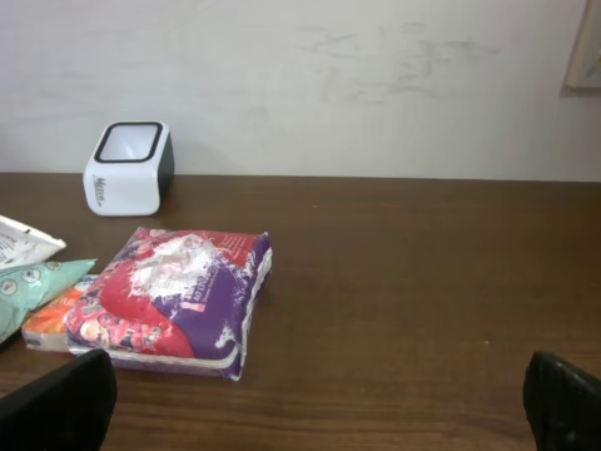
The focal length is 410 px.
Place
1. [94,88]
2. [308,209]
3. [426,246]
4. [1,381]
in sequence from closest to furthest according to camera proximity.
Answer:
1. [1,381]
2. [426,246]
3. [308,209]
4. [94,88]

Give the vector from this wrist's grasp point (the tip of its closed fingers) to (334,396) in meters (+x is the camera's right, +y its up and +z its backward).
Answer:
(0.021, -0.086, -0.190)

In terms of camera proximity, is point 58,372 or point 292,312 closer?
point 58,372

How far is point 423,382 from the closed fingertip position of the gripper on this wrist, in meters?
0.232

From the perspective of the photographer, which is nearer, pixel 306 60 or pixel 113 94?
pixel 306 60

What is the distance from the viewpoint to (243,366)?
0.310m

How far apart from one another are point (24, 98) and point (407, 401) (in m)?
0.643

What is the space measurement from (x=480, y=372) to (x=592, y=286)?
0.596 ft

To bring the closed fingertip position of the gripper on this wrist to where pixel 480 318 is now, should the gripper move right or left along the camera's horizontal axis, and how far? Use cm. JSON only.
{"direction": "right", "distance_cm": 15.5}

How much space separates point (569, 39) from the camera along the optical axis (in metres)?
0.499

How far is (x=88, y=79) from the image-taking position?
572mm

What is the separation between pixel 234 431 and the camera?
264 mm

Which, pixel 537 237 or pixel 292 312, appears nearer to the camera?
pixel 292 312

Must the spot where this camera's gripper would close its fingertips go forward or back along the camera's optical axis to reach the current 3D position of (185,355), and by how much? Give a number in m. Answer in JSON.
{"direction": "forward", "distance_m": 0.179}

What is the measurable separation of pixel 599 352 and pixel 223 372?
294 mm

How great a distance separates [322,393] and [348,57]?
16.67 inches

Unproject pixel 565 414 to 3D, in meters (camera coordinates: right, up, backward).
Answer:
(0.052, -0.037, -0.077)

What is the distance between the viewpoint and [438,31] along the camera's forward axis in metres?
0.508

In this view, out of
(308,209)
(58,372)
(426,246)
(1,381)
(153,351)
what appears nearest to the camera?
(58,372)

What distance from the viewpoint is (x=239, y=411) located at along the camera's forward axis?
0.277 meters

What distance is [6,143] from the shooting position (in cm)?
63.2

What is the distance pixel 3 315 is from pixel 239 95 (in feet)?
1.269

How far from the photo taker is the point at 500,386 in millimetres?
289

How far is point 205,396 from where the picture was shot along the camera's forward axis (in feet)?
0.942

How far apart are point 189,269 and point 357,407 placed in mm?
157

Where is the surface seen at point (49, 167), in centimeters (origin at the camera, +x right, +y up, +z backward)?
(-39.4, 9.2, -64.7)

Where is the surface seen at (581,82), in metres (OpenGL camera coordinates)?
(0.372, 0.190, -0.519)
